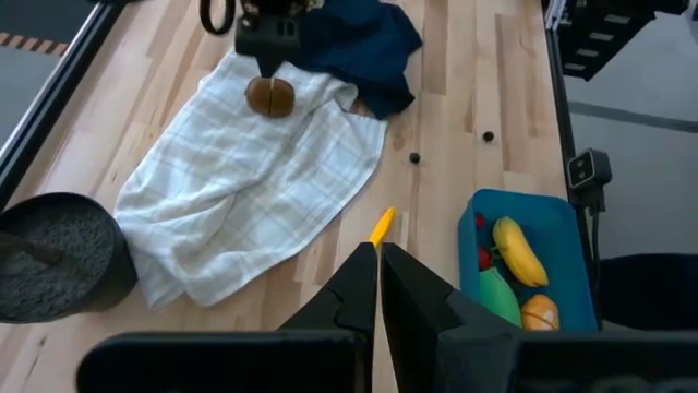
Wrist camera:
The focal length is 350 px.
is pixel (435, 57) nearer to camera compared to pixel (388, 226)
(Y/N)
Answer: N
Quick one: pixel (597, 106) or pixel (525, 217), which is farther out from the camera? Reply in plain English.
Answer: Looking at pixel (525, 217) and pixel (597, 106), the one further back is pixel (597, 106).
Tell me which of pixel (77, 275) and pixel (645, 188) sits nearer to the lens. Reply in plain English.
Answer: In the depth comparison of pixel (77, 275) and pixel (645, 188), the closer one is pixel (77, 275).
Judging from the image, how far is pixel (565, 143) from pixel (435, 57)? A rough figure will do. Reply in plain English.
Answer: From pixel (565, 143) to pixel (435, 57) it is 250 millimetres.
Is distance camera to pixel (565, 143) smaller than 330 millimetres? (Y/N)
Answer: N
